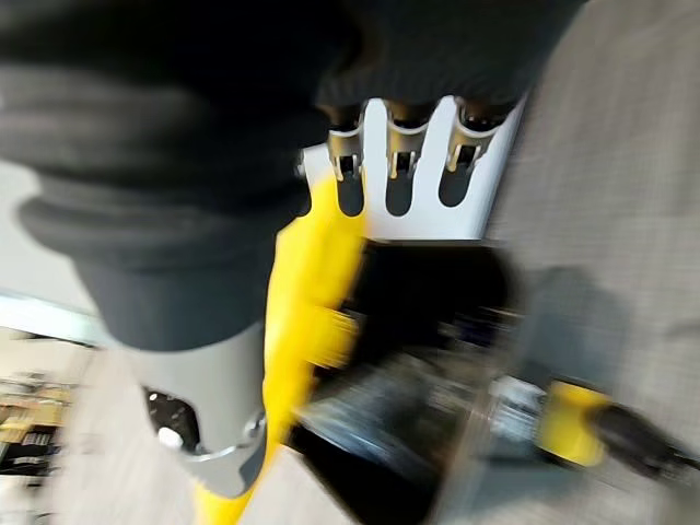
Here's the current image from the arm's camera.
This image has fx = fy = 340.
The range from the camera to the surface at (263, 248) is 66 millimeters.
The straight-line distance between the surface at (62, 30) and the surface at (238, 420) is 75 millimeters.
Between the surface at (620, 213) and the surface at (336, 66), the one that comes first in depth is the surface at (336, 66).
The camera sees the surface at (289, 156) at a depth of 60 millimeters.
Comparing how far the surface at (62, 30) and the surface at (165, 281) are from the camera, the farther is the surface at (165, 281).
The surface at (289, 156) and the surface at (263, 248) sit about 18 millimeters from each other.
